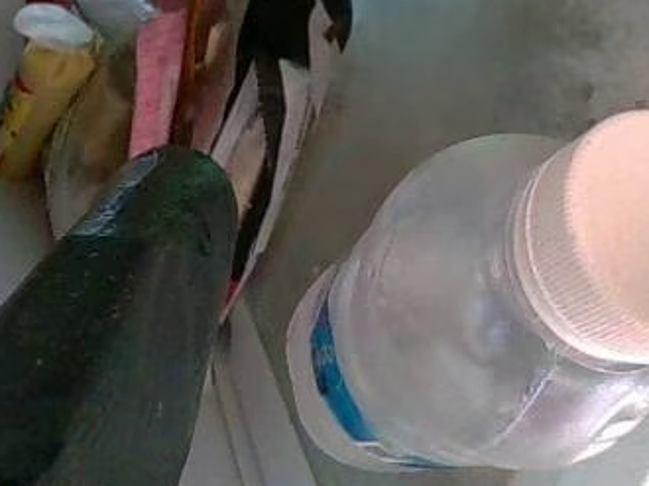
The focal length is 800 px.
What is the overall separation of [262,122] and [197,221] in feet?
0.908

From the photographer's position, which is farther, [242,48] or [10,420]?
[242,48]

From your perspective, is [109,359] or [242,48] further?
[242,48]

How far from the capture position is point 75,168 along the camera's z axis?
1.426ft

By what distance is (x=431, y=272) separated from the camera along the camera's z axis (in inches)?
5.03

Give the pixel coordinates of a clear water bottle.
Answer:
(451, 341)

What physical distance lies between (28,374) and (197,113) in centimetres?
30.9

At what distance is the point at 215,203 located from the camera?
0.305 ft

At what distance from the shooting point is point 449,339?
0.415ft

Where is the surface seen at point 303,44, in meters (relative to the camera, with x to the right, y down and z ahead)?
(-0.009, -0.089, 0.356)

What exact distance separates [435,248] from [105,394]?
2.75 inches

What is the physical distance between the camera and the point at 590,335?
0.298 feet

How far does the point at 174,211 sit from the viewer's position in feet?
0.273

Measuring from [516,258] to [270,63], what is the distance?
27.6 centimetres

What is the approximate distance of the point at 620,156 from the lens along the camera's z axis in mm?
88

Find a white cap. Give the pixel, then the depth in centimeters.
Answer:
[648, 233], 8.7 centimeters

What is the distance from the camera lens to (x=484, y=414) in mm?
128

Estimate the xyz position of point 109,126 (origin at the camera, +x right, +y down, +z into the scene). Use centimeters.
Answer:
(-10.6, -5.9, 41.2)
